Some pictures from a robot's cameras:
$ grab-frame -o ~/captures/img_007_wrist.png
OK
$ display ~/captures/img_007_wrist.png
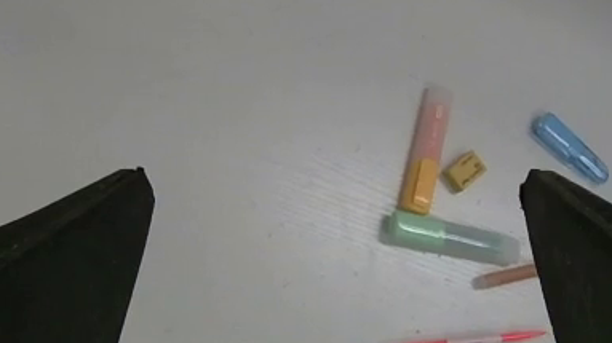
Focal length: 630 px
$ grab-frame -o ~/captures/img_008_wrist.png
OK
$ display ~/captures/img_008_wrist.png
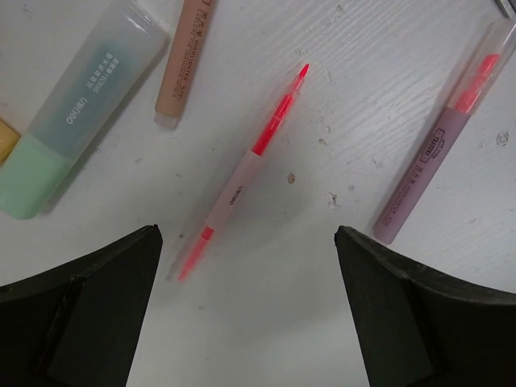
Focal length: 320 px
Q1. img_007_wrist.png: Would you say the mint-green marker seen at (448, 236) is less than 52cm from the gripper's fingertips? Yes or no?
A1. yes

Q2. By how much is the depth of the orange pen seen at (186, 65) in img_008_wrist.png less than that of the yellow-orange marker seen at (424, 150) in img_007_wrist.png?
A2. 39.6cm

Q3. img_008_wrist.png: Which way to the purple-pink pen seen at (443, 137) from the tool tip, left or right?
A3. right

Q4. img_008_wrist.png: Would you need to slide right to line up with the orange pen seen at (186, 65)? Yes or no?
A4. no

